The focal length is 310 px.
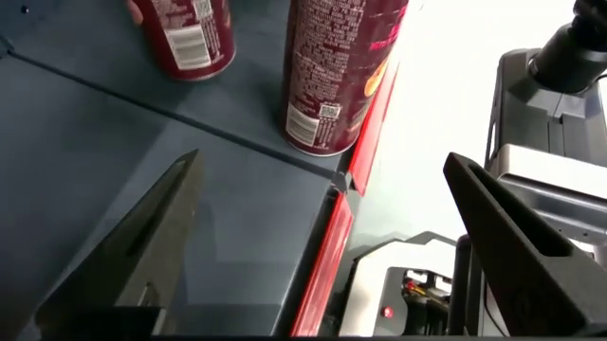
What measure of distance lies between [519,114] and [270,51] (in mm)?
379

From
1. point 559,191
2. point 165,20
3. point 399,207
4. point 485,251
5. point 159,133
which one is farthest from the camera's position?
point 399,207

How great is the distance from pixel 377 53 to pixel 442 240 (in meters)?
0.997

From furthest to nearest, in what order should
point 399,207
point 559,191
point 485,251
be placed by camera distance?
point 399,207
point 559,191
point 485,251

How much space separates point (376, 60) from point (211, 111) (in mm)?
142

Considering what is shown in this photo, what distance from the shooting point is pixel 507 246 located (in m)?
0.090

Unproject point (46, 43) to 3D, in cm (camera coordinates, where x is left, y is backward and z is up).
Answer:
(21.4, -26.2, 11.3)

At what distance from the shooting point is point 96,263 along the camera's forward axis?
0.242 ft

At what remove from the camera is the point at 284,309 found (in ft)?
0.636

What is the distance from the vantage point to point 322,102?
190mm

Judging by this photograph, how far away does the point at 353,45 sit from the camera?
151 millimetres

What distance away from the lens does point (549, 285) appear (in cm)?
7.5

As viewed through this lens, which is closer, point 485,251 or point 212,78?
point 485,251

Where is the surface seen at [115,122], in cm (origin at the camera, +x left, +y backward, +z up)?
(14.3, -23.8, 4.2)

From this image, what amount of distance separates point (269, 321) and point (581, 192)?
1.392 ft

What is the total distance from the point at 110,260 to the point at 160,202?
2.3 centimetres

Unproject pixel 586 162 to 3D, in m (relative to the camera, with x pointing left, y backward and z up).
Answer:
(-0.371, -0.409, 0.021)

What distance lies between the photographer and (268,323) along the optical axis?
18.8 cm

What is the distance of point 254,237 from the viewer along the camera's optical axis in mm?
210

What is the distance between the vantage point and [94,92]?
249 millimetres

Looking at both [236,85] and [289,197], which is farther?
[236,85]

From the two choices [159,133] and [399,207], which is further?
[399,207]

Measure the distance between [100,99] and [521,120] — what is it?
1.675 feet
